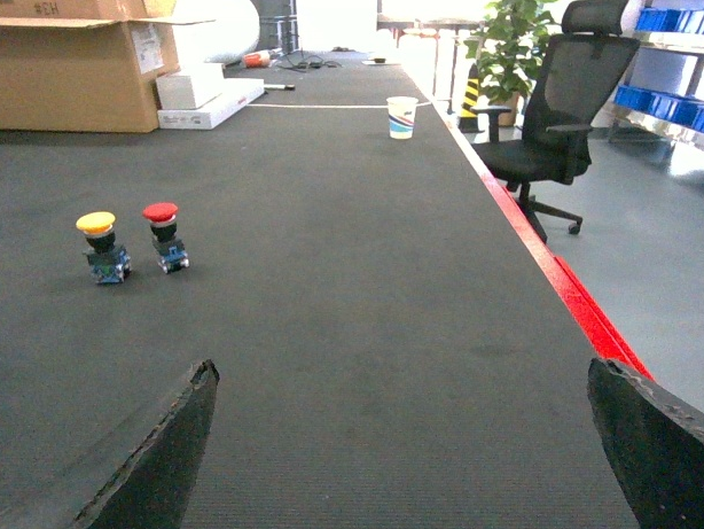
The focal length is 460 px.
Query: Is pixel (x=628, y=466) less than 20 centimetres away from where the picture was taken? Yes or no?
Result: yes
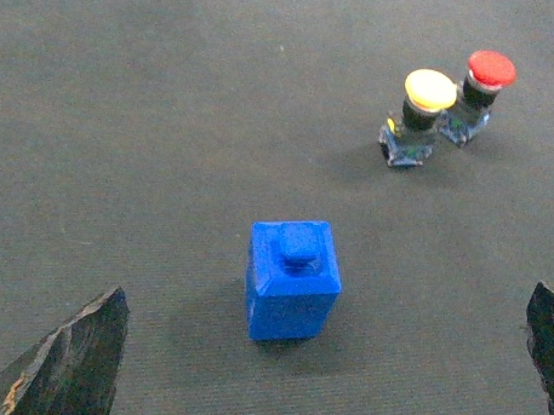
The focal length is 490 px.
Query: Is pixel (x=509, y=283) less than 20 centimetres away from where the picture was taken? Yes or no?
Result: no
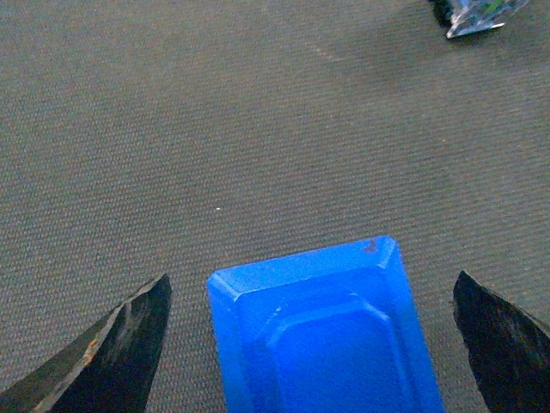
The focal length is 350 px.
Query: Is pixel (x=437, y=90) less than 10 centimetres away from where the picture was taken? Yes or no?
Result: no
